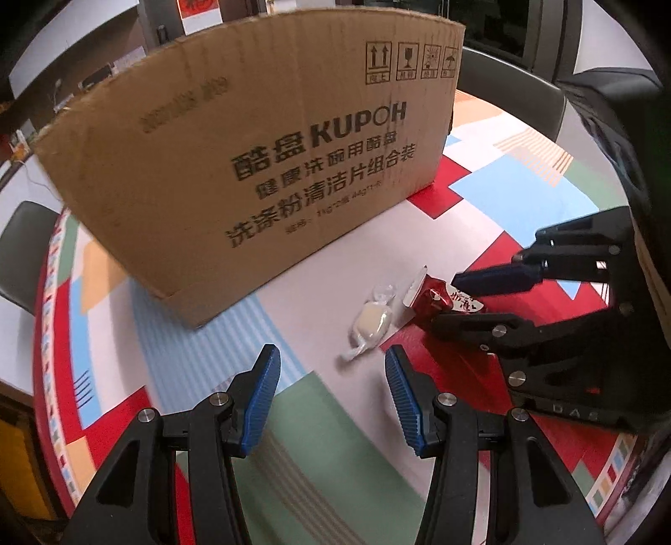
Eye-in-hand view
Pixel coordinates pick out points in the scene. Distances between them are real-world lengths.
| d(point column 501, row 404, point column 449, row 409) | 87 mm |
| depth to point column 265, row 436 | 123 mm |
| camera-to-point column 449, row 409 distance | 70 mm |
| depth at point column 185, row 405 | 132 mm |
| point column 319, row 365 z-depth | 144 mm |
